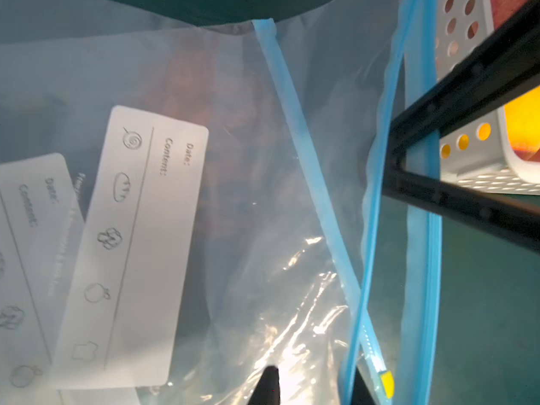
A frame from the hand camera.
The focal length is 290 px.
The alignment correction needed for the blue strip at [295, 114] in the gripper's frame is 0.4in to the left and 2.0in up.
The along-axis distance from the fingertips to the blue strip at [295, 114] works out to 5.3in.
